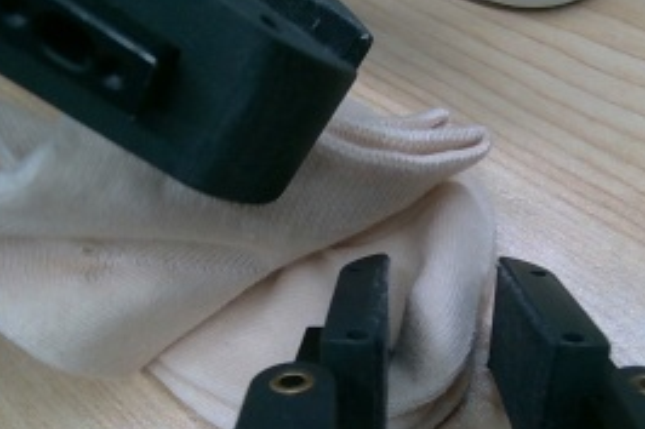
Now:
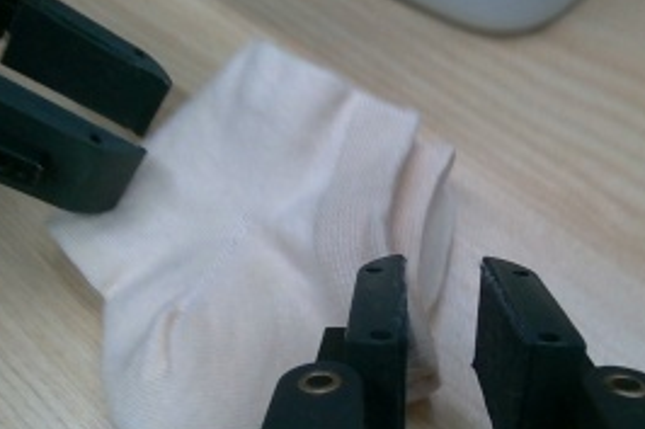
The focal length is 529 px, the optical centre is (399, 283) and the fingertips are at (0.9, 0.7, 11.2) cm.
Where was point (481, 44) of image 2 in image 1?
[515, 22]
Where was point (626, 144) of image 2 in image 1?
out of view
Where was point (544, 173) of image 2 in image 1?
[606, 173]
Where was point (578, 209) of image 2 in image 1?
out of view
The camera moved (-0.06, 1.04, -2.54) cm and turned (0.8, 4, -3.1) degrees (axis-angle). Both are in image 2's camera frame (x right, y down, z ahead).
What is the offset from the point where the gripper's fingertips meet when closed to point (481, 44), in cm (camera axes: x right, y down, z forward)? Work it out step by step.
In image 1: (515, 22)
Lens distortion: small
With the camera's turn undone = (515, 22) rotated by (-0.8, -4, 3.1) degrees = (490, 40)
Parallax in x = 490 - 481 = 9 px, too small to triangulate
Depth ~ 18.6 cm
Right of the camera = (x - centre x) * depth / focal length = (481 - 399) * 18.6 / 529 = 2.9 cm
Down from the camera = (y - centre y) * depth / focal length = (44 - 283) * 18.6 / 529 = -8.4 cm
From the fingertips = (right, down, depth) - fingertips = (2.9, -8.4, 18.6) - (0.9, 0.7, 11.2) = (2.0, -9.1, 7.4) cm
Between the fingers? no
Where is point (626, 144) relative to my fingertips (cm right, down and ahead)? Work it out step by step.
In image 1: out of view, so can't triangulate
Depth ~ 16.3 cm
Right of the camera = (x - centre x) * depth / focal length = (626 - 399) * 16.3 / 529 = 7.0 cm
Down from the camera = (y - centre y) * depth / focal length = (144 - 283) * 16.3 / 529 = -4.3 cm
From the fingertips = (right, down, depth) - fingertips = (7.0, -4.3, 16.3) - (0.9, 0.7, 11.2) = (6.1, -5.0, 5.1) cm
Between the fingers? no
